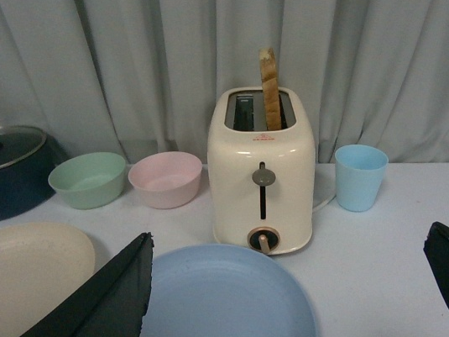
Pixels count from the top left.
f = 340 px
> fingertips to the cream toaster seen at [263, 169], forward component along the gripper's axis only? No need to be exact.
Approximately 22 centimetres.
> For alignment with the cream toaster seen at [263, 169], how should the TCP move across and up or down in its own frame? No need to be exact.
Right 1 centimetre / down 11 centimetres.
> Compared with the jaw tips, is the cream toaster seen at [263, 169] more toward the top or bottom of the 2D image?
The cream toaster seen at [263, 169] is closer to the top edge than the jaw tips.
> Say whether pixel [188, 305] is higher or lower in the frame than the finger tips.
In the frame, pixel [188, 305] appears lower than the finger tips.
